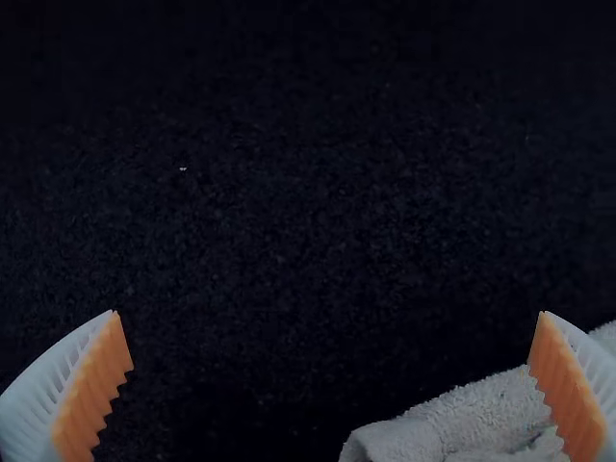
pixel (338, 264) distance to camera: 17.9 centimetres
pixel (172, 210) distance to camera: 17.8 centimetres
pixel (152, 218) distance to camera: 17.6 centimetres
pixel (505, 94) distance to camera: 21.4 centimetres
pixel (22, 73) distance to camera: 19.0 centimetres
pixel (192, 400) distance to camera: 15.7 centimetres
